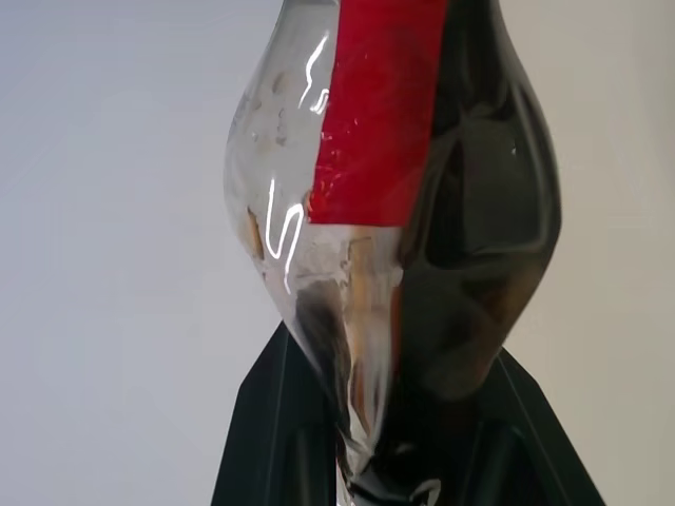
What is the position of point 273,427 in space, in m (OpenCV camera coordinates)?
(-0.009, 0.025, 0.061)

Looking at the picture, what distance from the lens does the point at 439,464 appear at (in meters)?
0.067

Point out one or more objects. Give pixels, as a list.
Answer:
- bottle (422, 211)

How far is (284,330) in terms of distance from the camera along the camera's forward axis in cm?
7.7

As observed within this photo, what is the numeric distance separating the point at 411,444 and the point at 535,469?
0.018m

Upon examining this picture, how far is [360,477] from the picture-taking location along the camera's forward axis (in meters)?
0.068

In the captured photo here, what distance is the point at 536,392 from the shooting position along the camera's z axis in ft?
0.228

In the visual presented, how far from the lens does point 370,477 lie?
6.7 centimetres

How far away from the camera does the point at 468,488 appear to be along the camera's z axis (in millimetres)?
66

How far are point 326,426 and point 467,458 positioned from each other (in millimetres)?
25

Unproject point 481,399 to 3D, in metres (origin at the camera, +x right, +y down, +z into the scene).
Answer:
(0.024, 0.024, 0.069)

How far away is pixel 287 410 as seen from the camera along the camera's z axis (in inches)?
2.48

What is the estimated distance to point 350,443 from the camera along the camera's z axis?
6.6 centimetres
